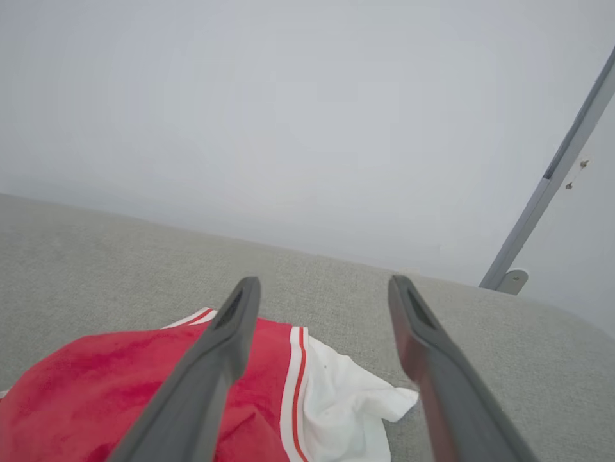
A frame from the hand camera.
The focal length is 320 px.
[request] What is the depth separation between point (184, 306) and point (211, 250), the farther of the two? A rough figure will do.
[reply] 8 cm
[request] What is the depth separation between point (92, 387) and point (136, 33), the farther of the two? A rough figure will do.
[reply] 22 cm
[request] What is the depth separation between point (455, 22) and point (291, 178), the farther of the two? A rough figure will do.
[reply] 16 cm
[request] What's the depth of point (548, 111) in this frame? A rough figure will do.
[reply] 40 cm
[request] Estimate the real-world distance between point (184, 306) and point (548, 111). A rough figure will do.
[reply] 50 cm
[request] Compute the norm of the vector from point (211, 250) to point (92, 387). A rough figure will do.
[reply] 22 cm
